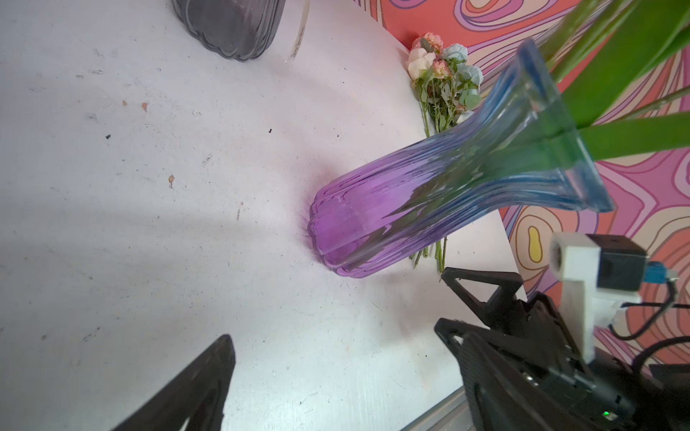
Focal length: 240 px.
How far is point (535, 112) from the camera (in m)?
0.116
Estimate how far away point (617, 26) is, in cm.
9.6
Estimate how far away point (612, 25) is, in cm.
9.7
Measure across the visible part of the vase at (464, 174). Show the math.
Real span ≈ 20.3 cm
Edges: (314, 248), (573, 122)
Span in pixels = √((573 - 314)² + (248 - 122)²) = 288 px
